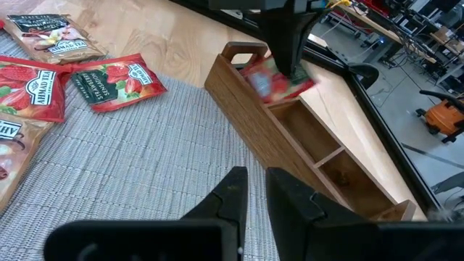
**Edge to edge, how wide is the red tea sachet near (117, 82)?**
73 mm, roughly.

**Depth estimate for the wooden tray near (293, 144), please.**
I'd estimate 220 mm.

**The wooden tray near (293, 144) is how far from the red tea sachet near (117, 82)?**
Somewhere around 180 mm.

